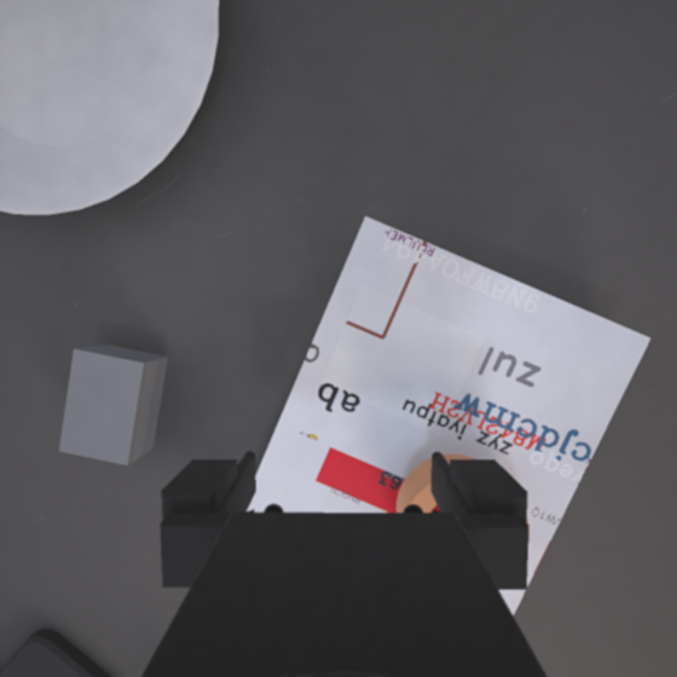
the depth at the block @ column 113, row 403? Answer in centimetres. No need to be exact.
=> I'd say 17 cm.
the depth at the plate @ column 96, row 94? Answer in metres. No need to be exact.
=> It's about 0.18 m away.
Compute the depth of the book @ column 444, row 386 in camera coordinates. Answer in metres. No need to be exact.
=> Approximately 0.16 m.
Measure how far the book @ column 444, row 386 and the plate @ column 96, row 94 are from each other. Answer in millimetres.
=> 215 mm
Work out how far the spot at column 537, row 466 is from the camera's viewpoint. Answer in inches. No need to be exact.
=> About 6 in from the camera.
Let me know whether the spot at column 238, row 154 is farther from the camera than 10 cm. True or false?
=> true
